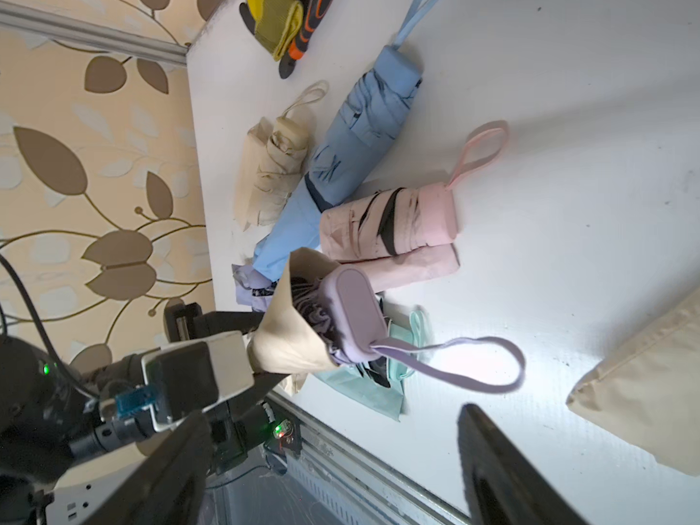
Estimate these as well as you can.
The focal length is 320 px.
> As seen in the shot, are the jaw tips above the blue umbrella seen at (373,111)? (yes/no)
No.
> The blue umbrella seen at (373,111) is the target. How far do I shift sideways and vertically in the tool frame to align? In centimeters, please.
It's 4.6 centimeters to the right and 5.5 centimeters up.
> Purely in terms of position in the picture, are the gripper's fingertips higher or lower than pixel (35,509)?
The gripper's fingertips are higher in the picture.
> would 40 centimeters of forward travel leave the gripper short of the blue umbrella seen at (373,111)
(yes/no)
no
